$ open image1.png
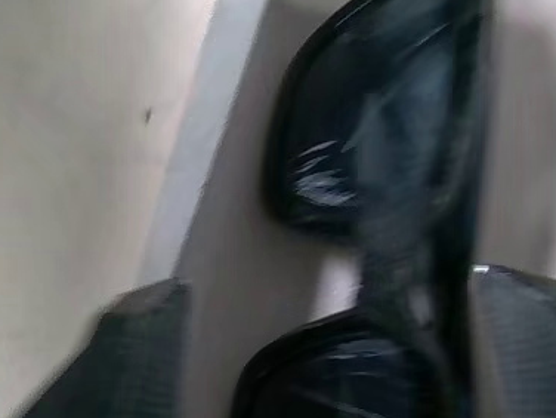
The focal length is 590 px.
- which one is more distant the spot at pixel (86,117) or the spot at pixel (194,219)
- the spot at pixel (86,117)
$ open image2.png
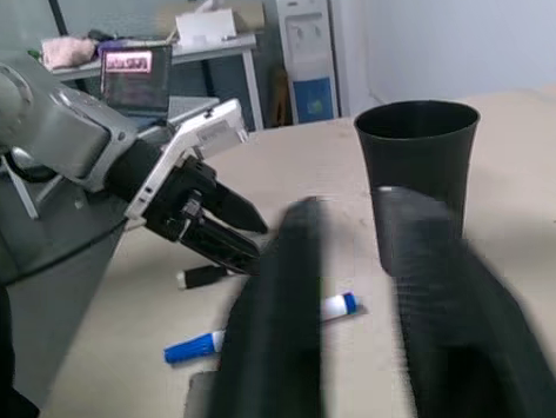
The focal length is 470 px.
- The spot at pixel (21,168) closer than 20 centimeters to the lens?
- no
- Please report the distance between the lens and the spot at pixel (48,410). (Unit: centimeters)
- 28.9 centimeters
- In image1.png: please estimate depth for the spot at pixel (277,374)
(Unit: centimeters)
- 10.5 centimeters
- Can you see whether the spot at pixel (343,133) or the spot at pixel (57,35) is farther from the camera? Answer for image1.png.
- the spot at pixel (57,35)
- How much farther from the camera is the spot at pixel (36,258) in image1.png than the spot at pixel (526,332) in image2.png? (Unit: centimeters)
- 9.3 centimeters
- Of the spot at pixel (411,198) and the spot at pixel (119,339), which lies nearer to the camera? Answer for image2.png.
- the spot at pixel (411,198)
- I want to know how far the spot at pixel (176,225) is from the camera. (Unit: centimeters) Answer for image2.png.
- 34.9 centimeters
